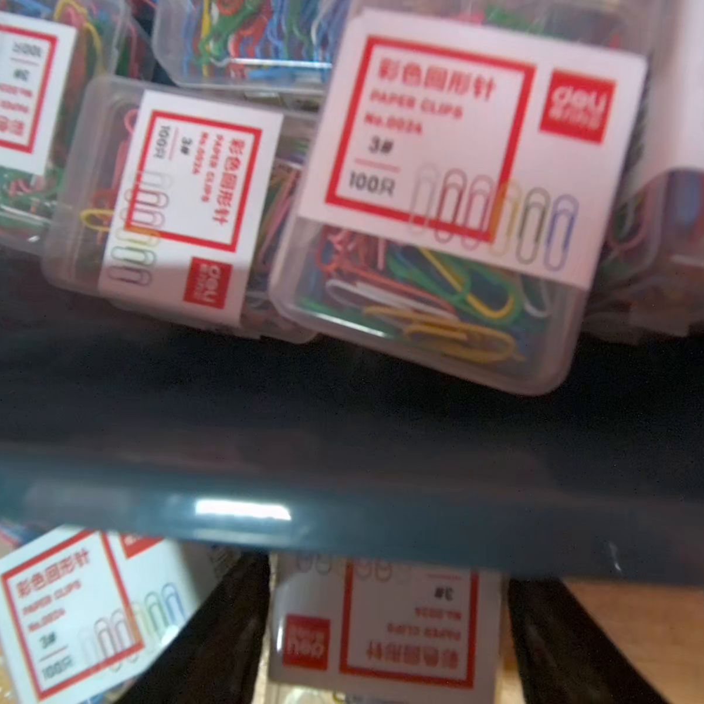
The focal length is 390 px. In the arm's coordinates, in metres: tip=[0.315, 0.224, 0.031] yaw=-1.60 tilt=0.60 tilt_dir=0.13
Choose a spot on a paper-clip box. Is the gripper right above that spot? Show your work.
Paper-clip box: pixel (381, 633)
Where the gripper would land: (394, 569)
Offset right in the image ≈ -0.002 m
Offset up in the image ≈ -0.010 m
Image right, in the arm's axes = (cos(yaw), sin(yaw)) = (cos(-1.60), sin(-1.60)) = (-0.029, -1.000)
Image up, in the arm's axes = (-sin(yaw), cos(yaw)) = (1.000, -0.029)
Move = offset right * image right + offset up * image up = -0.002 * (-0.029, -1.000) + (-0.010) * (1.000, -0.029) = (-0.010, 0.002) m
Target = tip + move = (0.315, 0.224) + (-0.010, 0.002) = (0.305, 0.226) m
Length of the move = sqrt((-0.010)^2 + 0.002^2) = 0.010 m
Lined up (within 0.02 m)? 0.010 < 0.02, so yes
